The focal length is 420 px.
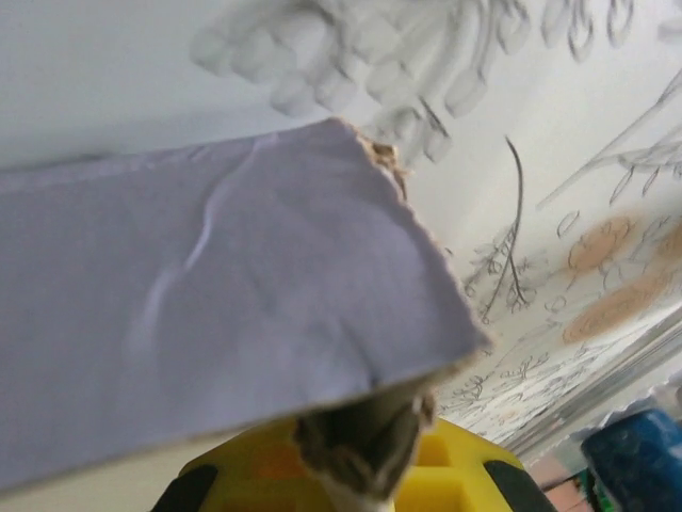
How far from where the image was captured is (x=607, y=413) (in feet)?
1.094

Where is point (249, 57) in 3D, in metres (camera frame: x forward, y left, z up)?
(0.041, 0.009, 0.020)

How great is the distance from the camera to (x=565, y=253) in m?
0.097

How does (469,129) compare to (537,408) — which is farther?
(537,408)

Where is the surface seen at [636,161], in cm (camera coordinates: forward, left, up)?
(7.9, -5.6, 1.8)

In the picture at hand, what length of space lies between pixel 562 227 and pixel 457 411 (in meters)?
0.109

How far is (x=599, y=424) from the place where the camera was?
0.347 m

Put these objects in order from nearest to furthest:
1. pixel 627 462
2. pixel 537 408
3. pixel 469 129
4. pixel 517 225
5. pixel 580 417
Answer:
pixel 469 129 < pixel 517 225 < pixel 537 408 < pixel 580 417 < pixel 627 462

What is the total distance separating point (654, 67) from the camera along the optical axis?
61 millimetres

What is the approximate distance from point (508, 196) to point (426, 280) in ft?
0.110

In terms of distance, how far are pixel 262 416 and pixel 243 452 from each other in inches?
1.13

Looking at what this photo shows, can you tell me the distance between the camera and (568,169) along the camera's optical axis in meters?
0.073

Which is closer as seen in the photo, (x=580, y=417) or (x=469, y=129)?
(x=469, y=129)

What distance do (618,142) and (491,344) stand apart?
71mm

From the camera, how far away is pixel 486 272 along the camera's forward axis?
0.091m

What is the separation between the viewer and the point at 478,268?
0.290 feet

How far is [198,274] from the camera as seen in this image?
0.045m

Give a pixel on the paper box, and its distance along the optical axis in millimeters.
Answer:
(213,321), 44 millimeters
